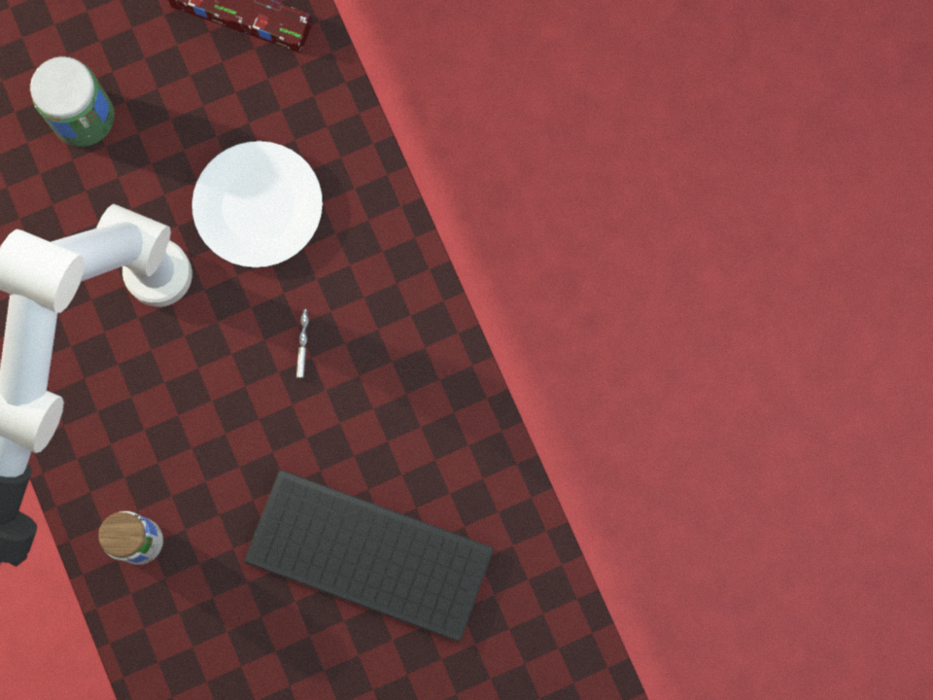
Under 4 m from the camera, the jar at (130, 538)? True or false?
True
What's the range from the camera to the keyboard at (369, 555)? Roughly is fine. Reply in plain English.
Close to 2.1 m.
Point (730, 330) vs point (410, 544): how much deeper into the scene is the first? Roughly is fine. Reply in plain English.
The gap is 0.8 m.
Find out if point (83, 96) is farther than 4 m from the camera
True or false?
False
